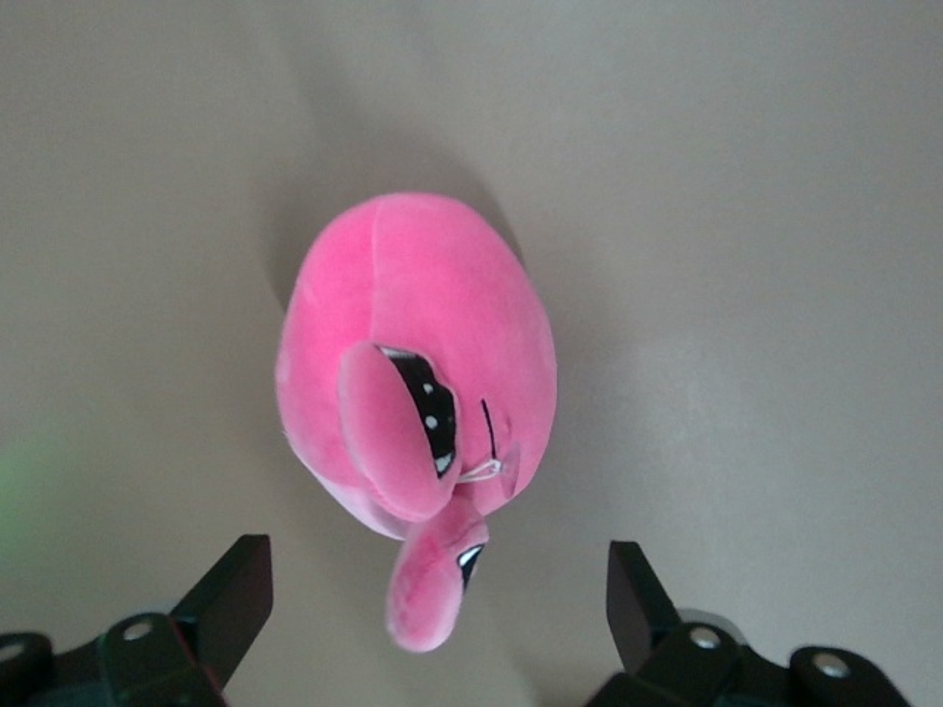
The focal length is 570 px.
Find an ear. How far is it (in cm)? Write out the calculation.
Location: (444, 545)
Opposite edges: (404, 647), (462, 497)
Size in the image = sqrt((462 - 404)^2 + (647 - 497)^2) = 161 px
Actual size ≈ 6.0 cm
Depth = focal length * actual size / size in the image = 570 * 6.0 / 161 = 21.2 cm
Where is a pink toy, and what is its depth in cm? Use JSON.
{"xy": [417, 367], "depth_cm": 18.9}
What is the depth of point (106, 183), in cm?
33.1
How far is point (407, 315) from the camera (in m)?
0.21
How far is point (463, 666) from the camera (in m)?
0.46
